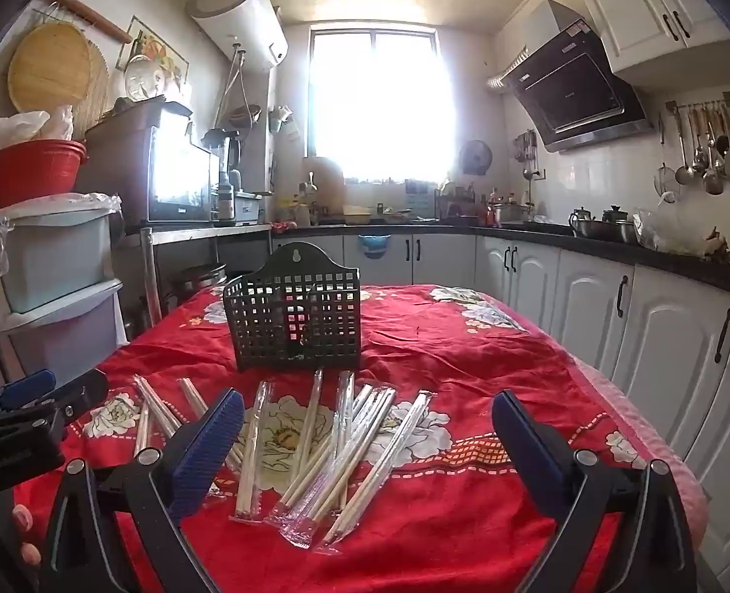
The distance from the camera to the point at <186, 92> is 1.1 m.
Comparing the point at <272, 95> with the point at <377, 162>, the nearer to the camera is the point at <272, 95>.
Going straight from the point at <401, 73> to the point at <186, 92> covers 1.8 m.
From the viewpoint of this photo, the point at <384, 91> is 2.1 m away.
From the lens, the point at <401, 73> is about 2.1 m away.
The point at <287, 360> sits 0.4 m from the camera.
